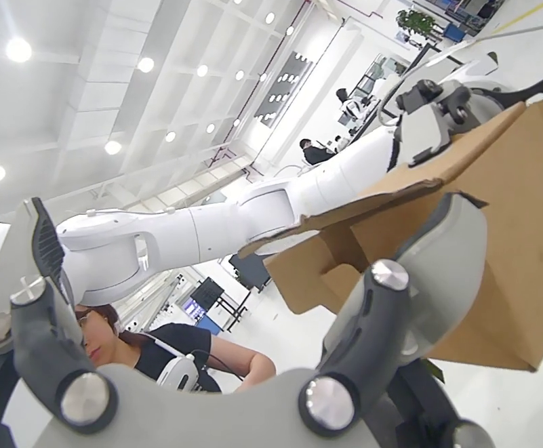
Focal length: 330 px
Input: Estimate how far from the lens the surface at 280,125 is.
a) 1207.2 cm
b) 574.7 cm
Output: b
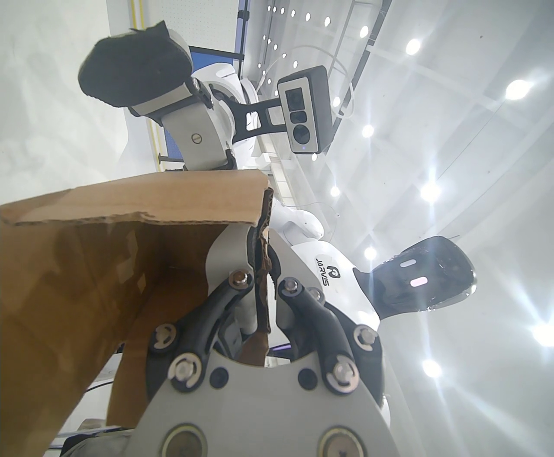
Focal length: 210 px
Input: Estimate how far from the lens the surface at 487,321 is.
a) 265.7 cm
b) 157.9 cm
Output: a
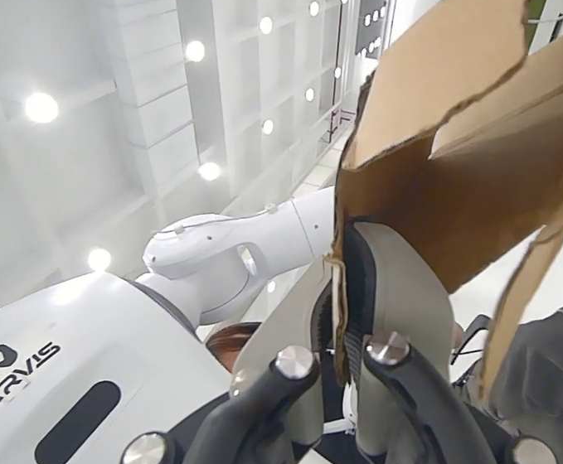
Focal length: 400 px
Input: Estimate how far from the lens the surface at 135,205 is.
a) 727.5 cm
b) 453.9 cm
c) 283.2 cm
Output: b
